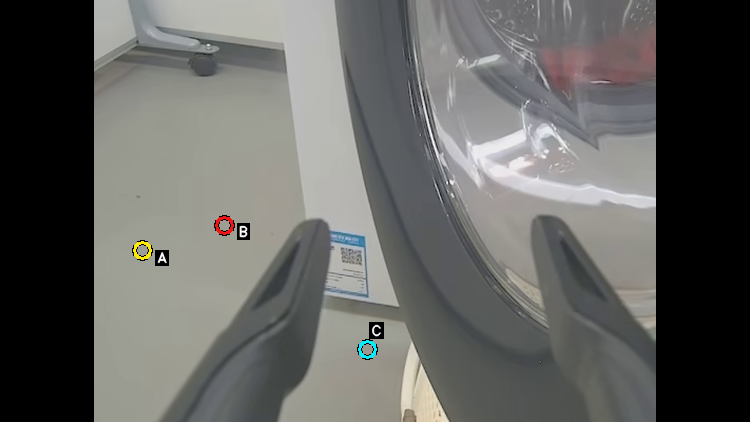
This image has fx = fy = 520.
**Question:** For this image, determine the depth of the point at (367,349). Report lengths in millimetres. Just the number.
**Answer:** 611

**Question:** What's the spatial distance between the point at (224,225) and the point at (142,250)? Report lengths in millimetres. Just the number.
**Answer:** 108

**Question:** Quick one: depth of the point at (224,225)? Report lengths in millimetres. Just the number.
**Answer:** 766

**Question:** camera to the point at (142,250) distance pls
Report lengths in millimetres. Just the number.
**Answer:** 730

